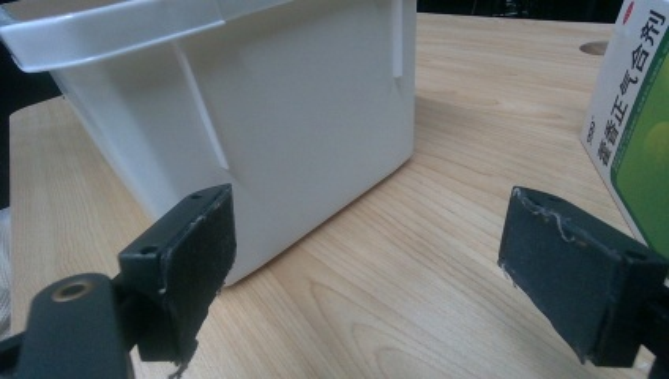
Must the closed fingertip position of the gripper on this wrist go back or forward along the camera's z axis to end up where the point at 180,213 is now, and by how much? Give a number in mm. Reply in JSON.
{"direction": "back", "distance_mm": 35}

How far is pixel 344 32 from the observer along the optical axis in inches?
5.93

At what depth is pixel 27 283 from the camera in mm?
196

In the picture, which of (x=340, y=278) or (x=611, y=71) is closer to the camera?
(x=340, y=278)

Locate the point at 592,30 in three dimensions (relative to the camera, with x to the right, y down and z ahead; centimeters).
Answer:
(29.9, -18.3, 39.4)

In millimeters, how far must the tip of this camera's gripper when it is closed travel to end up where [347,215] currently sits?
91

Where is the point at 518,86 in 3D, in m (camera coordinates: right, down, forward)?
(0.167, -0.093, 0.309)

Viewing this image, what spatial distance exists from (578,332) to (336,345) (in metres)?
0.094

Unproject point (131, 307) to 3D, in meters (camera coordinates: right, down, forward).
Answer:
(-0.037, 0.022, 0.062)

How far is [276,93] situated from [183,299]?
0.093 metres

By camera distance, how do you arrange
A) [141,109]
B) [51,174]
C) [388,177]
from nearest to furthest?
[141,109], [388,177], [51,174]

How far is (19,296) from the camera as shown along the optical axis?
7.46 inches

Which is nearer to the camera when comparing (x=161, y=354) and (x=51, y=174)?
(x=161, y=354)

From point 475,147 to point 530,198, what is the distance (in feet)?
0.547

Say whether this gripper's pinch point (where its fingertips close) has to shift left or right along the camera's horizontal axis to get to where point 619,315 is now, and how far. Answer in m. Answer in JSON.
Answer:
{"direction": "right", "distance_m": 0.042}

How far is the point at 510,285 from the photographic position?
15.2 cm

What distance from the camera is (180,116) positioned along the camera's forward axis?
11.6 cm

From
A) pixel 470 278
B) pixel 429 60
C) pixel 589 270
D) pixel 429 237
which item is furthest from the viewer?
pixel 429 60

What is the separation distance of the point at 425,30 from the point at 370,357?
48.2 centimetres

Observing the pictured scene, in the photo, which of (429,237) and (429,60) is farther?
(429,60)

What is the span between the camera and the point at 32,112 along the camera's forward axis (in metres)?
0.454

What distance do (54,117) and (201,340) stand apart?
428 millimetres

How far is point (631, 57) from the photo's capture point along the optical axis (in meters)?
0.168

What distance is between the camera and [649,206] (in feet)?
0.495

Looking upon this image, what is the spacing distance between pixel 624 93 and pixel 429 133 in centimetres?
11.7

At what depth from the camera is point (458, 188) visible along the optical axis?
0.209 metres

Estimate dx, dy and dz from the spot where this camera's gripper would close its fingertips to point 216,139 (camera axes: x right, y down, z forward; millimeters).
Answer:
(-52, -25, 13)
